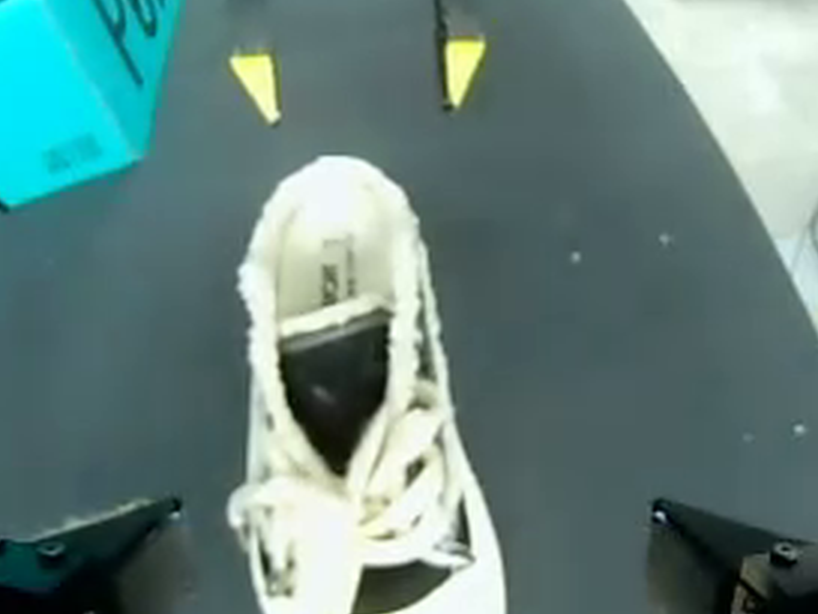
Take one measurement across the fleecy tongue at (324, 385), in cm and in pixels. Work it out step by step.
Real size ~ 3.4 cm
Edges: (287, 384), (385, 389)
Size in pixels = sqrt((385 - 287)**2 + (389 - 384)**2) = 98 px
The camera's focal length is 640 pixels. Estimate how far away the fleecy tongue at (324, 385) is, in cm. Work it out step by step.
Distance = focal length * real size / size in pixels = 640 * 3.4 / 98 = 22.2 cm
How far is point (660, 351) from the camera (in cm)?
29.3
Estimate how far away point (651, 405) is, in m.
0.279
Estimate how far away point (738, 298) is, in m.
0.301
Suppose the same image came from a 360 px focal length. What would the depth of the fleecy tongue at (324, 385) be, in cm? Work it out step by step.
Distance = focal length * real size / size in pixels = 360 * 3.4 / 98 = 12.5 cm
